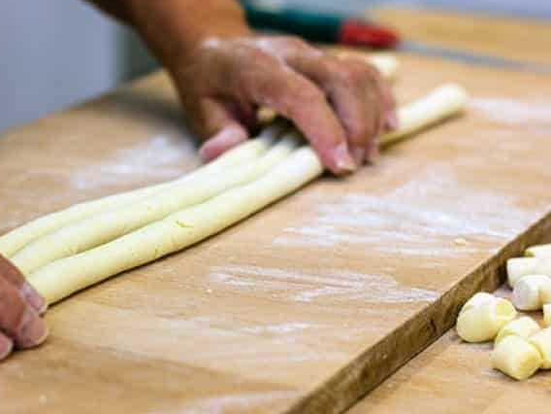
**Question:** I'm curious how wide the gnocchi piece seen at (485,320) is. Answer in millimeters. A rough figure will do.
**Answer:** 17

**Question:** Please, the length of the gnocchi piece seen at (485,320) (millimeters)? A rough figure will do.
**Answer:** 28

